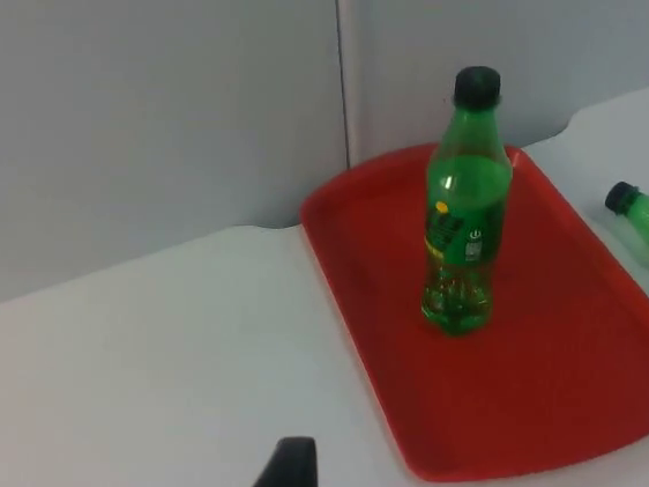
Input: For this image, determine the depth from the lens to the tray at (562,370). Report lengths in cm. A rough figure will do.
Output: It's roughly 59 cm from the lens.
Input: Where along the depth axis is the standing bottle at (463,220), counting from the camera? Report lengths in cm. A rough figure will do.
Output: Somewhere near 51 cm.
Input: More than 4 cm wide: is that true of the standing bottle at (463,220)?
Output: yes
